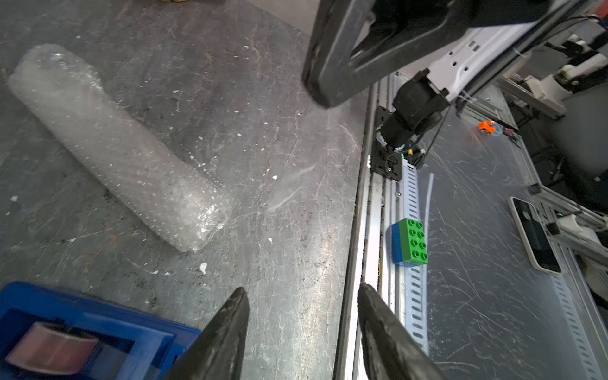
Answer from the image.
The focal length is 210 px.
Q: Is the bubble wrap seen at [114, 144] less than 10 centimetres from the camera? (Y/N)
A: N
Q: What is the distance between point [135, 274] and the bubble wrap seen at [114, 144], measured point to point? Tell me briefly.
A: distance from point [135, 274] to the bubble wrap seen at [114, 144] is roughly 13.8 centimetres
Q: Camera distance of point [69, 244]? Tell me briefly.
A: Along the camera's viewing axis, point [69, 244] is 23.4 centimetres out.
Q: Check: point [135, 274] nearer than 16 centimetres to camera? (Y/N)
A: N
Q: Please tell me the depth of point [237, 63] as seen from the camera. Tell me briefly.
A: From the viewpoint of this photo, point [237, 63] is 45.5 centimetres away.
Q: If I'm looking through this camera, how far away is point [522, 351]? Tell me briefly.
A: Measured from the camera, point [522, 351] is 35.6 centimetres away.
